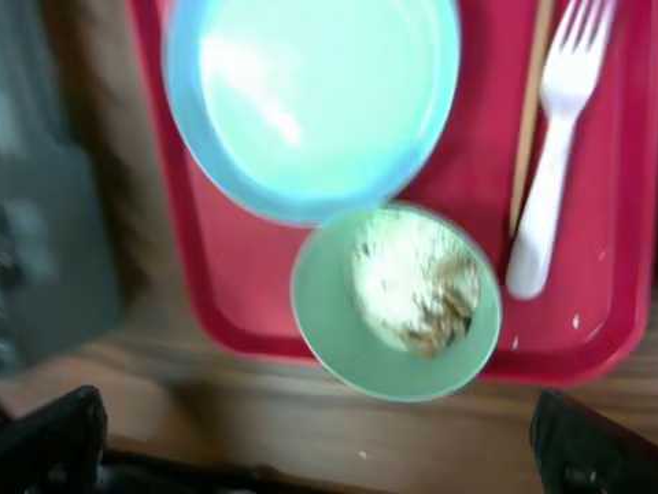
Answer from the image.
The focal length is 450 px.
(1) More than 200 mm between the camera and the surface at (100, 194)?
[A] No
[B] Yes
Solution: [B] Yes
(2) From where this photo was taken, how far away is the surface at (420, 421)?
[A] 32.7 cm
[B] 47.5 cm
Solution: [A] 32.7 cm
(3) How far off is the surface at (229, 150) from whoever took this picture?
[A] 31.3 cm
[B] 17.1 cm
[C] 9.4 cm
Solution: [A] 31.3 cm
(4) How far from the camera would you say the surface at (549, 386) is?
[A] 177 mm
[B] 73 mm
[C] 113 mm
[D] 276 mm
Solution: [D] 276 mm
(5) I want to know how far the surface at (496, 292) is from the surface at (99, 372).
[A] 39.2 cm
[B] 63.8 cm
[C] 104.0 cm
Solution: [A] 39.2 cm
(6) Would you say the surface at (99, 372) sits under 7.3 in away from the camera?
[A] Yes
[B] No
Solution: [B] No
